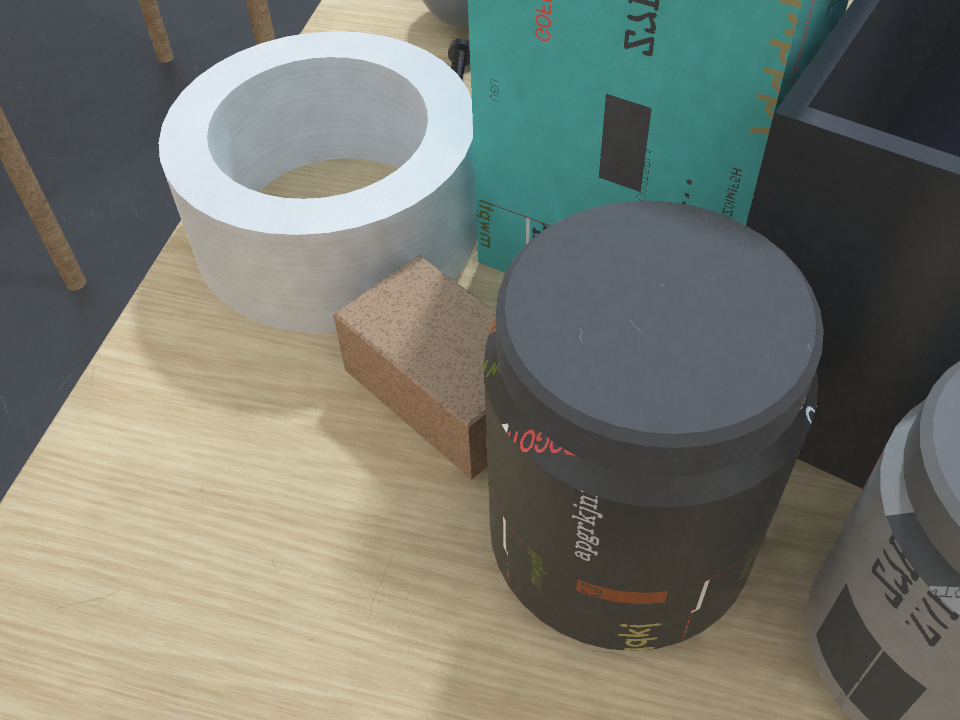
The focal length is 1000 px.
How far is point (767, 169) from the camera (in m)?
0.242
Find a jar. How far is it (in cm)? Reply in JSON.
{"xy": [643, 417], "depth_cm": 19.9}
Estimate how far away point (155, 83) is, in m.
1.718
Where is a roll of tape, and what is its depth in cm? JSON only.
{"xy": [307, 123], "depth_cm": 39.0}
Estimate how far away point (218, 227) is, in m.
0.320
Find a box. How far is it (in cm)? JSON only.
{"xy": [423, 357], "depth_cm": 30.3}
